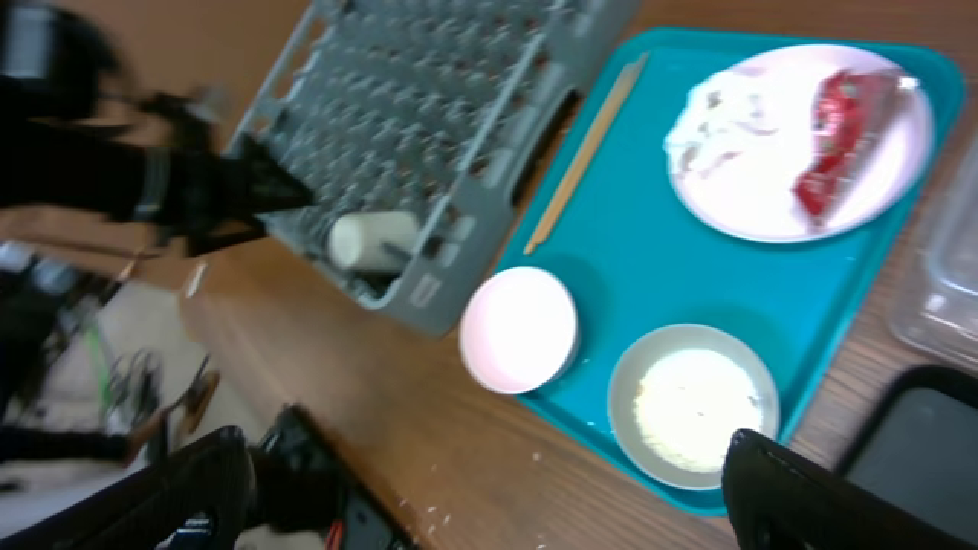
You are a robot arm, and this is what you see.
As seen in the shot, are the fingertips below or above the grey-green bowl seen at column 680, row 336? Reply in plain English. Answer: The fingertips appear below the grey-green bowl seen at column 680, row 336 in the shot.
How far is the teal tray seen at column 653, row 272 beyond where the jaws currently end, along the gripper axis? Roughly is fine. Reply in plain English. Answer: 35 cm from the fingertips.
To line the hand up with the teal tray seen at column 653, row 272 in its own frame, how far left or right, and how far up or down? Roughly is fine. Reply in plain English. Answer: In the end effector's frame, pointing the fingers straight at the teal tray seen at column 653, row 272 calls for a shift of 15 cm to the right and 12 cm down.
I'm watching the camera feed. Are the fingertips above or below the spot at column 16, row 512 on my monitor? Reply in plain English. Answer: In the photo, the fingertips are above the spot at column 16, row 512.
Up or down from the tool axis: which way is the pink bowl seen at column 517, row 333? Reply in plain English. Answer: In the end effector's frame, pointing straight at the pink bowl seen at column 517, row 333 requires the gripper to move down.
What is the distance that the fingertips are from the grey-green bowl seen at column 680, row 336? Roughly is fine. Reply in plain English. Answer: Close to 34 cm.
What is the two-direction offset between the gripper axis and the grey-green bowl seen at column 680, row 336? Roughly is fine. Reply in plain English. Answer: It's 16 cm to the right and 14 cm down in the gripper's frame.
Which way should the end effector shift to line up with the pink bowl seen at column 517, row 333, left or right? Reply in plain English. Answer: Right, I think.
